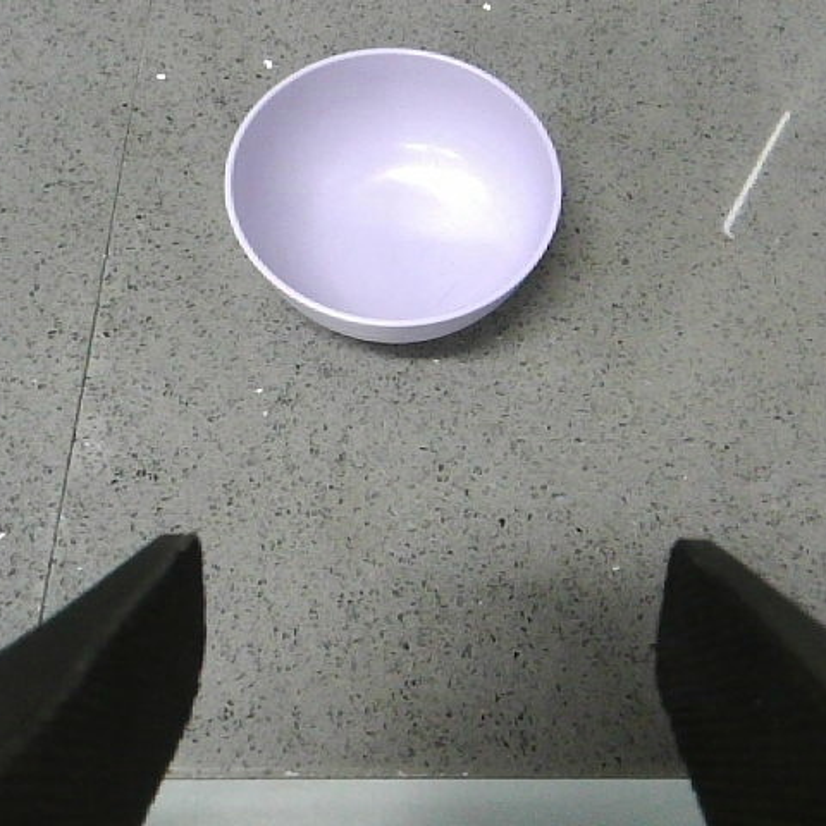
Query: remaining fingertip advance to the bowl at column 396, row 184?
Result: 29.6 centimeters
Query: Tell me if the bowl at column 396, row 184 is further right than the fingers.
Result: nope
